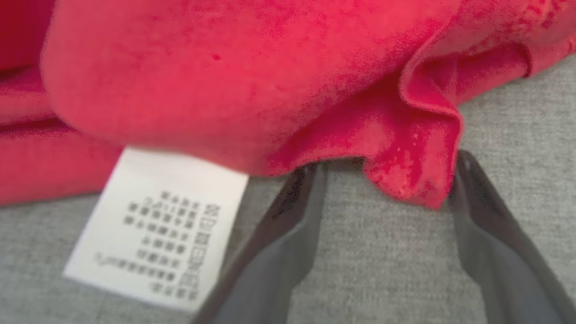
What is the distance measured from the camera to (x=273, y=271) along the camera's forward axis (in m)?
0.08

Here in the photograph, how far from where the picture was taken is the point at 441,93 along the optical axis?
0.08 m

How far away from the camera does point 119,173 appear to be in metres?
0.09

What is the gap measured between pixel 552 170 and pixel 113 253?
9.9cm

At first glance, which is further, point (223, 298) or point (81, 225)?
point (81, 225)

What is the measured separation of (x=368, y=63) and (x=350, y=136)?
0.02 meters

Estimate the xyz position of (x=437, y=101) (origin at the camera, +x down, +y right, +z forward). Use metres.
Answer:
(-0.013, 0.032, 0.081)

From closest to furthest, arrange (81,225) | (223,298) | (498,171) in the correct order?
(223,298)
(498,171)
(81,225)

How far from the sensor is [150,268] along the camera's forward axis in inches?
3.35

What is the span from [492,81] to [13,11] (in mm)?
117

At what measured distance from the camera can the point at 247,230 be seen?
4.03 inches

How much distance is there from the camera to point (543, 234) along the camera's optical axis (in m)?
0.08

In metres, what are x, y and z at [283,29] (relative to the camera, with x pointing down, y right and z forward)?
(-0.027, -0.001, 0.081)

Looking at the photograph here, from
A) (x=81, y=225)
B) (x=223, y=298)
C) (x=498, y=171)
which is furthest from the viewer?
(x=81, y=225)

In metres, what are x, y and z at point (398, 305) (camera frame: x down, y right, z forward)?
(0.032, 0.025, 0.087)

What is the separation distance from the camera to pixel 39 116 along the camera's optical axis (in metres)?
0.11

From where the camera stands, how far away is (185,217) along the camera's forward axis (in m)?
0.09

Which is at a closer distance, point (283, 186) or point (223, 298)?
point (223, 298)

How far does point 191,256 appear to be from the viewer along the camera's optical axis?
8.9 cm

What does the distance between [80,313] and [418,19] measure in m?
0.10

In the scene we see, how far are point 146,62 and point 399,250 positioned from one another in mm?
68
